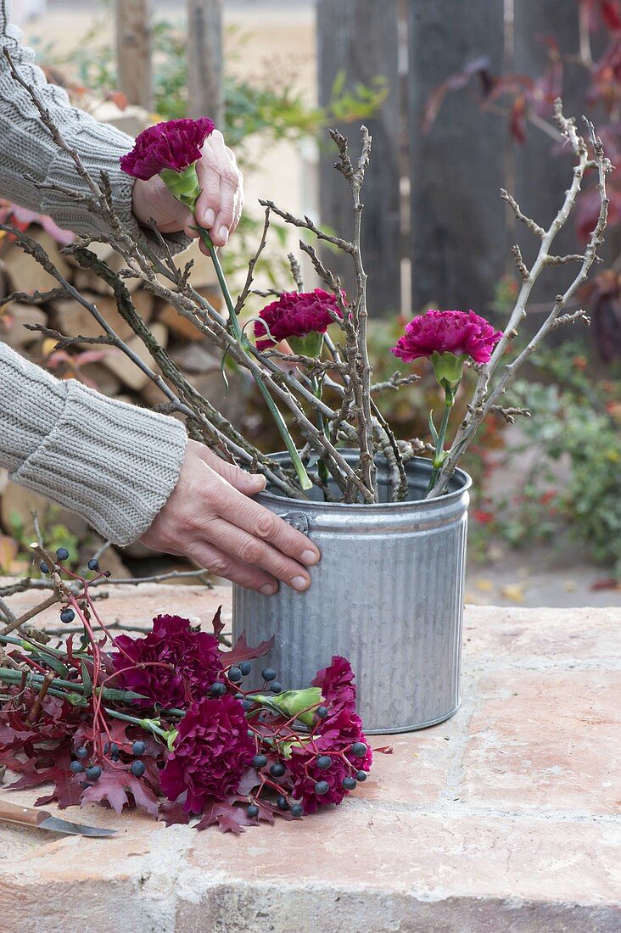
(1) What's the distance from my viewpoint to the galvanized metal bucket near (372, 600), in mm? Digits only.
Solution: 1129
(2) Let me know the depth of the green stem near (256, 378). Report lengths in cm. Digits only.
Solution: 115.4
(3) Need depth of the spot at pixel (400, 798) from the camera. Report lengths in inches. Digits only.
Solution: 43.4
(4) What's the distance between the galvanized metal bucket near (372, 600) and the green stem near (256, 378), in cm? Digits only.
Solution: 17.5
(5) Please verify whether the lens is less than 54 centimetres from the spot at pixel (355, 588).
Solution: No
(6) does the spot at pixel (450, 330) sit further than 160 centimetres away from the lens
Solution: No
